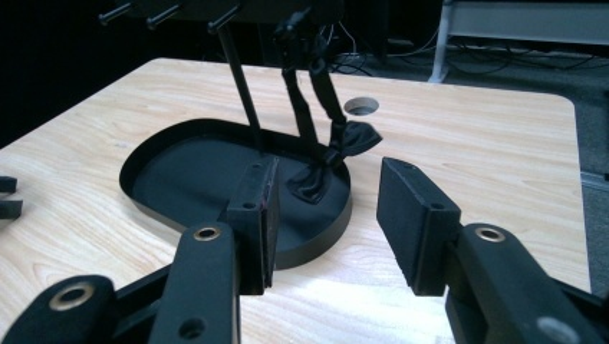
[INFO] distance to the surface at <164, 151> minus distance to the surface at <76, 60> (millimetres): -464
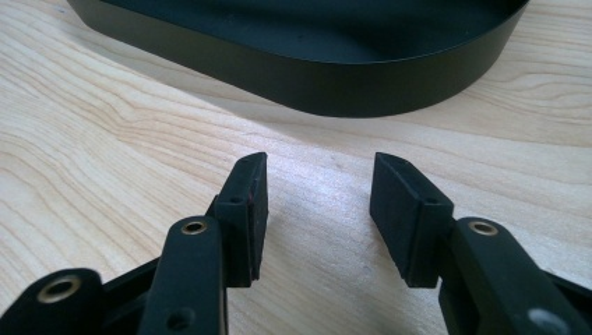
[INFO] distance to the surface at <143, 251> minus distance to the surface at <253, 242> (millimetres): 39
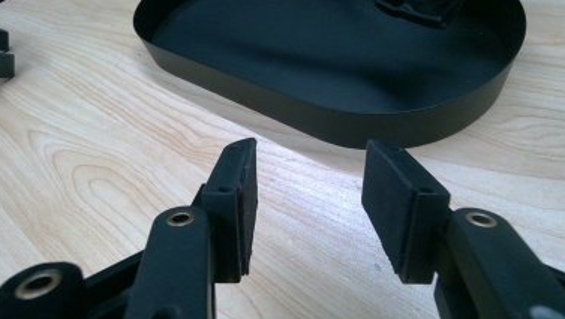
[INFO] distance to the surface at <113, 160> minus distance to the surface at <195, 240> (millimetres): 154
